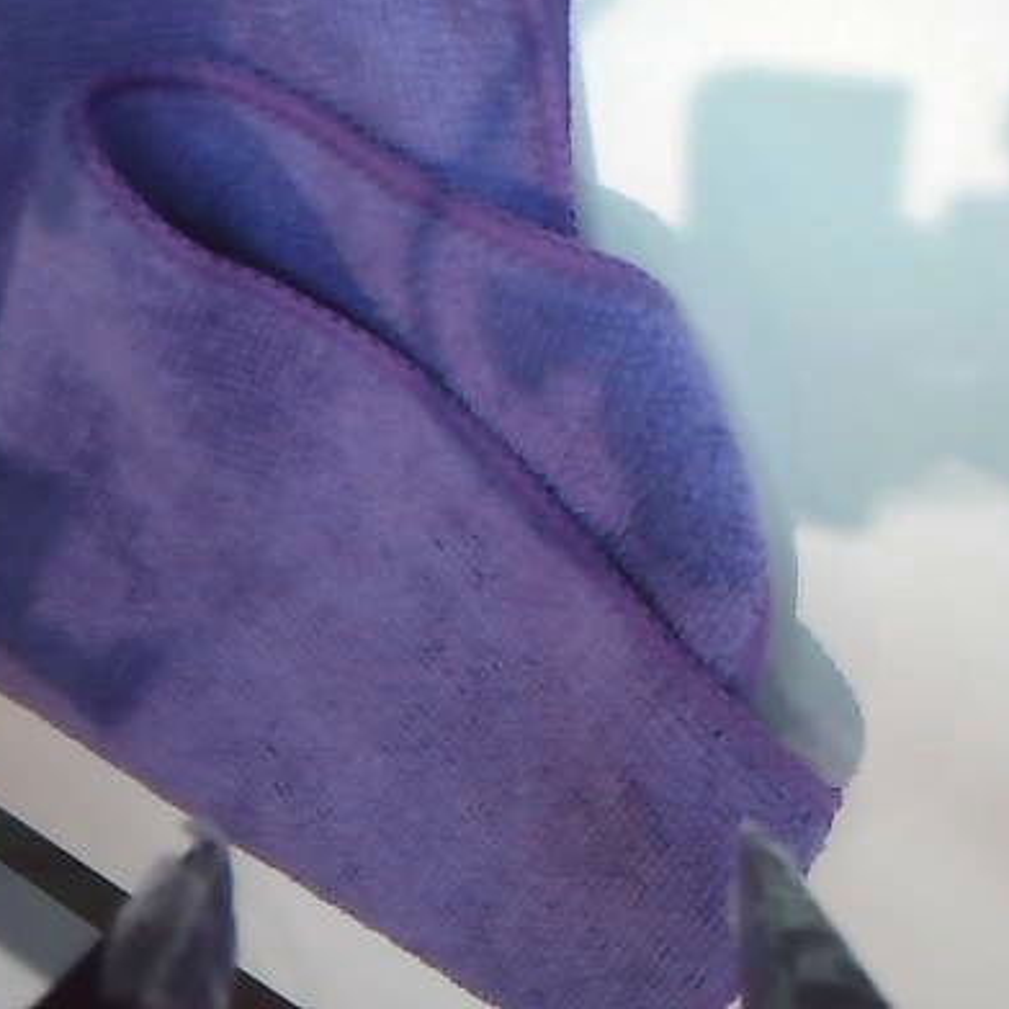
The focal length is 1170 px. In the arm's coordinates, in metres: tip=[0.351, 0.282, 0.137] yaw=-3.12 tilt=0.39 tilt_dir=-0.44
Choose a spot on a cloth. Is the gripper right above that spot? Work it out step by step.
Cloth: pixel (279, 495)
Spot straight below the gripper: (732, 471)
Gap right in the image: about -0.075 m
Gap up in the image: about -0.018 m
Image right, in the arm's axes = (cos(yaw), sin(yaw)) = (cos(-3.12), sin(-3.12)) = (-1.000, -0.022)
Image up, in the arm's axes = (-sin(yaw), cos(yaw)) = (0.022, -1.000)
Move = gap right * image right + gap up * image up = -0.075 * (-1.000, -0.022) + (-0.018) * (0.022, -1.000) = (0.075, 0.020) m
Target = tip + move = (0.351, 0.282) + (0.075, 0.020) = (0.426, 0.302) m
Length of the move = sqrt(0.075^2 + 0.020^2) = 0.078 m
Lined up (within 0.02 m)? 0.078 >= 0.02, so no
